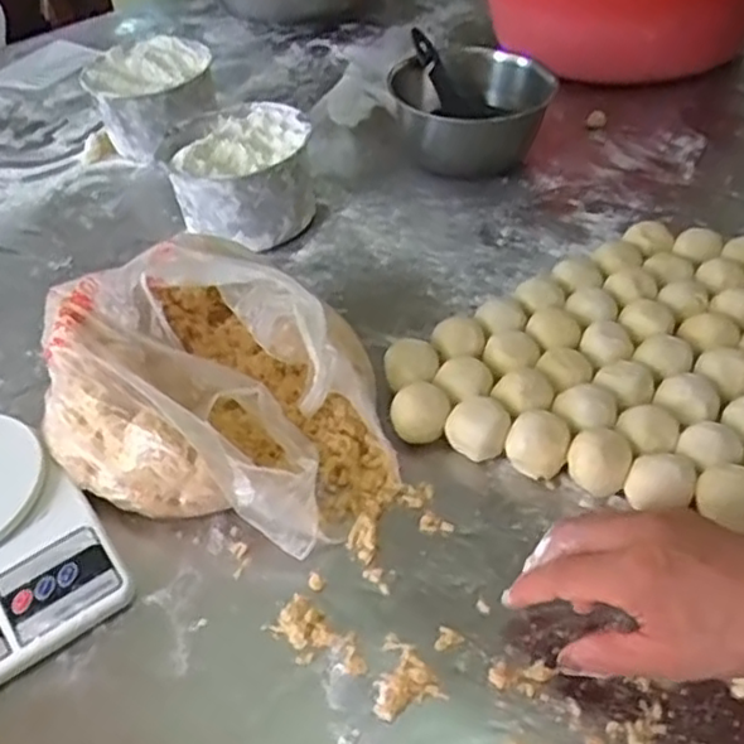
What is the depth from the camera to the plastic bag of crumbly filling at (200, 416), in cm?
56.4
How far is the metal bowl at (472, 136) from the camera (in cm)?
88.1
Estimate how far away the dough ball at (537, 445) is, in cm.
55.1
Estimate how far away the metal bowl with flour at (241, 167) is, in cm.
80.7
